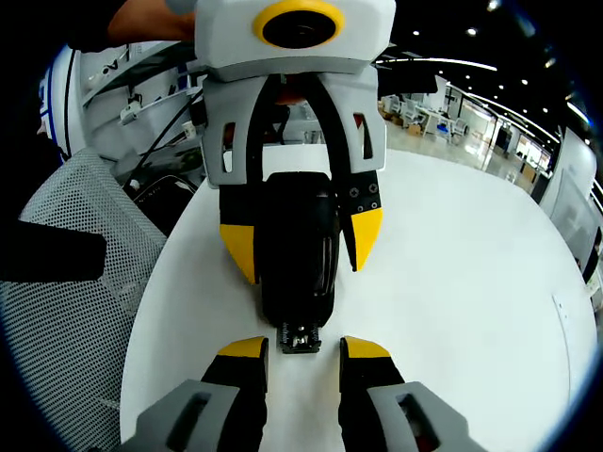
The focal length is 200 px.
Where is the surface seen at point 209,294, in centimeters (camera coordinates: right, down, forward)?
(-8.4, 4.9, 15.8)

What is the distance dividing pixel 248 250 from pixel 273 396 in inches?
3.96

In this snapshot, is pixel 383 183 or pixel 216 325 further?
pixel 383 183

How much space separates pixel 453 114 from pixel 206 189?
5705 mm

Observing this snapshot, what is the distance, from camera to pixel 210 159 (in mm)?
95

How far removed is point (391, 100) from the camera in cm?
332.1

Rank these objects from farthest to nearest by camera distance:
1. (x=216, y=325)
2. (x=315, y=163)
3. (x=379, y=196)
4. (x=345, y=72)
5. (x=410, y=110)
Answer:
(x=410, y=110) → (x=315, y=163) → (x=216, y=325) → (x=379, y=196) → (x=345, y=72)

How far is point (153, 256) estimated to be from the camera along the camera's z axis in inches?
7.71

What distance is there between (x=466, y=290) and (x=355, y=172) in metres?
0.170

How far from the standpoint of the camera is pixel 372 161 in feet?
0.334

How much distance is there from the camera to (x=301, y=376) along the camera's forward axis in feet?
0.369

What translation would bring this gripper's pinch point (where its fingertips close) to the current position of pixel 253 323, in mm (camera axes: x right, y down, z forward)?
(-43, 4, 16)

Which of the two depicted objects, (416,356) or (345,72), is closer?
(345,72)

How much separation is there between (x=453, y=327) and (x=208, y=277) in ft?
0.752

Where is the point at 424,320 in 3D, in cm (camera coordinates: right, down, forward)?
(10.0, 6.8, 13.5)

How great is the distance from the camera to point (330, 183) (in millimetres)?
113

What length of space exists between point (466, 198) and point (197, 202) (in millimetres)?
460

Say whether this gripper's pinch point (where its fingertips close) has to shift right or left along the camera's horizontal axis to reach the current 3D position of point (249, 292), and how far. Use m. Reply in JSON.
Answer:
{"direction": "left", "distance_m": 0.051}

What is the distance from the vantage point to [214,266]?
180 mm

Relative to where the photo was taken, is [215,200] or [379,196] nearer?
[379,196]

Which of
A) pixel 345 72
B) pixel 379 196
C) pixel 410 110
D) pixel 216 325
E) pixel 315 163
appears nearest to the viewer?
pixel 345 72

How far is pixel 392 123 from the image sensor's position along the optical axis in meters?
3.422

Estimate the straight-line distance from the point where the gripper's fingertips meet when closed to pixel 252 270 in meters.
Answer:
0.056

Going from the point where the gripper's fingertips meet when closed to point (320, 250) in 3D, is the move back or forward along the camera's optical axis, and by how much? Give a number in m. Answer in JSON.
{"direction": "back", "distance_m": 0.020}

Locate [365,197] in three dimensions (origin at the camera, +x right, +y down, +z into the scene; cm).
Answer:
(3.5, -2.4, 11.1)

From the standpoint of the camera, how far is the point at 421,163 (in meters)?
0.375

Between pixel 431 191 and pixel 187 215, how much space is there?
0.381 meters
